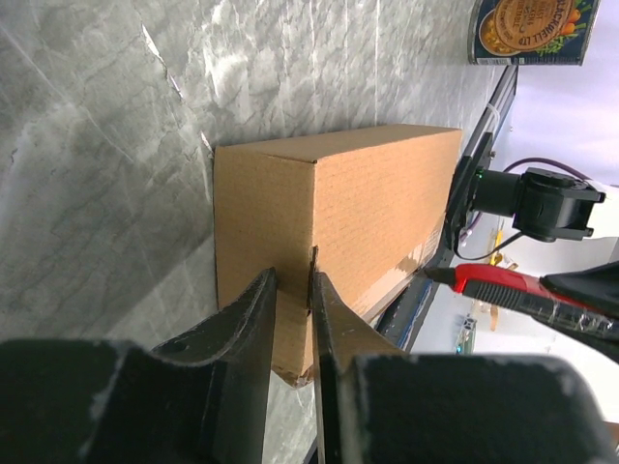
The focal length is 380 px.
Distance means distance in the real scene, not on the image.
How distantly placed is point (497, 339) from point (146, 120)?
1.123m

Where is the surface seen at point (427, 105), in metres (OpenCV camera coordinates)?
(0.111, -0.120, 0.351)

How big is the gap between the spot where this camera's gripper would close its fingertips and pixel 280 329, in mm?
23

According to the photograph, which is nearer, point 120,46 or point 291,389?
point 120,46

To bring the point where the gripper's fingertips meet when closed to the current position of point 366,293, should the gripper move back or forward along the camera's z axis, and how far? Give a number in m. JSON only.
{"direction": "forward", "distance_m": 0.044}

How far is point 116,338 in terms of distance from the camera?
14.0 cm

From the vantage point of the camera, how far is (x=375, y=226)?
18.2 centimetres

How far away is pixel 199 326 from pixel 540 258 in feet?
3.939

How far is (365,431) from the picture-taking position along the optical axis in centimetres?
3.0

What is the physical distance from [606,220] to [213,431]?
1.841 feet

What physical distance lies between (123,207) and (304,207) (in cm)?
6.3

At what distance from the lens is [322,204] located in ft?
0.446

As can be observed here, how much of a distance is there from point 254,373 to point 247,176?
82mm

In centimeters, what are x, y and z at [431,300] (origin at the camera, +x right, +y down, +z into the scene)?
(17.2, 9.1, 52.6)

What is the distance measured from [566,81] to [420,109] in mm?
501

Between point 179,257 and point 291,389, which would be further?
point 291,389

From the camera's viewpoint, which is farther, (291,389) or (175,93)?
(291,389)

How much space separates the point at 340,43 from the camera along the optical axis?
0.214m

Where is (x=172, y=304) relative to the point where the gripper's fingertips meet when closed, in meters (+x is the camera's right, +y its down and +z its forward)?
(-0.051, 0.012, 0.009)

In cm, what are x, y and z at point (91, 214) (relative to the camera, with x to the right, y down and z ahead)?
(-7.0, -0.7, 12.2)

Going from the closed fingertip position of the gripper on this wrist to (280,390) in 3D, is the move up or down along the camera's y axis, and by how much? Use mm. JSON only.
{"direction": "down", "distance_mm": 87}

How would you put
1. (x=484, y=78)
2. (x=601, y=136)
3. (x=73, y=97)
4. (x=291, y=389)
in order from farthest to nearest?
(x=601, y=136), (x=484, y=78), (x=291, y=389), (x=73, y=97)

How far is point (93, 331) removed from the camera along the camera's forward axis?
132 mm

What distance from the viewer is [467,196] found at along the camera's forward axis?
539mm

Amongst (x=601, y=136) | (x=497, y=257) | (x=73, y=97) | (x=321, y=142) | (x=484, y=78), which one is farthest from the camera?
(x=497, y=257)

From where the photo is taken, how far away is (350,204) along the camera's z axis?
154mm

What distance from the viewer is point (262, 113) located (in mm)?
176
